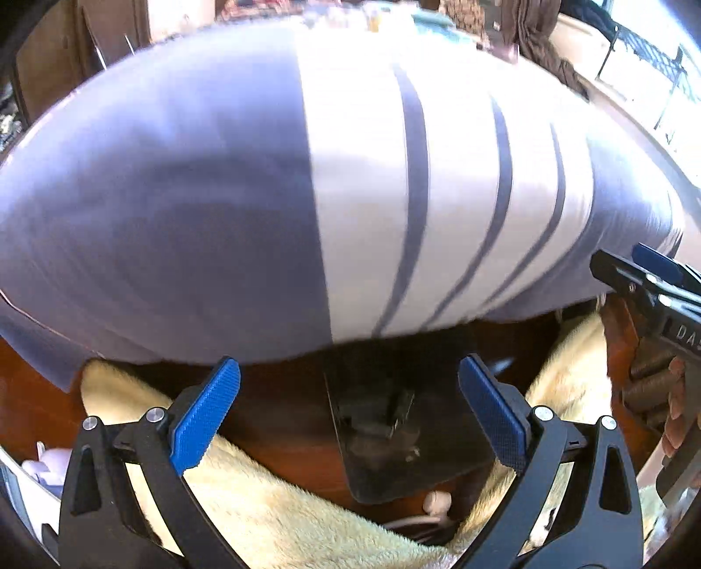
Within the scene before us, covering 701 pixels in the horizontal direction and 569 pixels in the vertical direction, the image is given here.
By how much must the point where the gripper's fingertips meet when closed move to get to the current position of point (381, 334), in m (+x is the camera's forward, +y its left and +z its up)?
(0.167, -0.034, -0.023)

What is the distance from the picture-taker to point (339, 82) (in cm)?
10.0

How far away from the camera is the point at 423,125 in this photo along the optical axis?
0.354ft

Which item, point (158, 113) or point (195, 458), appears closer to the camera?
point (195, 458)

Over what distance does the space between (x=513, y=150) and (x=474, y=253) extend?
73mm

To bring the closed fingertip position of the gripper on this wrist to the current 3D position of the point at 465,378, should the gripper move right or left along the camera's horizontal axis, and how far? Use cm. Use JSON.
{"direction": "right", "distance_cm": 5.0}

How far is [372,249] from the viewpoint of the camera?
0.143 metres

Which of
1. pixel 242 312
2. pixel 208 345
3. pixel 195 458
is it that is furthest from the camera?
pixel 208 345

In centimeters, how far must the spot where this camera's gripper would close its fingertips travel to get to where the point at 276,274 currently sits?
5.9

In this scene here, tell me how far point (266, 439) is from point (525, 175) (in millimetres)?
481

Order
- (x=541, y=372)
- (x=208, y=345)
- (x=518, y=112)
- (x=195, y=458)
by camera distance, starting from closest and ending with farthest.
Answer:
1. (x=195, y=458)
2. (x=518, y=112)
3. (x=208, y=345)
4. (x=541, y=372)

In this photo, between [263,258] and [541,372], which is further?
[541,372]

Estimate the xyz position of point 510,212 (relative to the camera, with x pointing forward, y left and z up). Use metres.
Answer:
(0.139, -0.096, 0.042)

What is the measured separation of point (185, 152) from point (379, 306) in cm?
16.9

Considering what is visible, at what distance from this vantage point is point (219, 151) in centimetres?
9.6

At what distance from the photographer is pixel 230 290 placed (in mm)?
150

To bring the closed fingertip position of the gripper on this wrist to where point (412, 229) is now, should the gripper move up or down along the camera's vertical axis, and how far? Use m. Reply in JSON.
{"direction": "up", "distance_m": 0.063}

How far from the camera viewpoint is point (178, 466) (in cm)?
5.1

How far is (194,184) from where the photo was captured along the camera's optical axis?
3.93 inches

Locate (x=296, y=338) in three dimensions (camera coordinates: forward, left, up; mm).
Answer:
(247, 52, -53)

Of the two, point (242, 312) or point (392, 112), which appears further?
point (242, 312)

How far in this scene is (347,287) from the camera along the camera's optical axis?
171mm

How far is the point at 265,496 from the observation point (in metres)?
0.211

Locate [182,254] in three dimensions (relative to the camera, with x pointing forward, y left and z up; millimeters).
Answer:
(119, 87, 14)

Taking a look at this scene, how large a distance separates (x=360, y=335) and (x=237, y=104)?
0.242 meters

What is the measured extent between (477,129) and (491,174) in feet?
0.083

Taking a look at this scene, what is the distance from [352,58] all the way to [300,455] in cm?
50.2
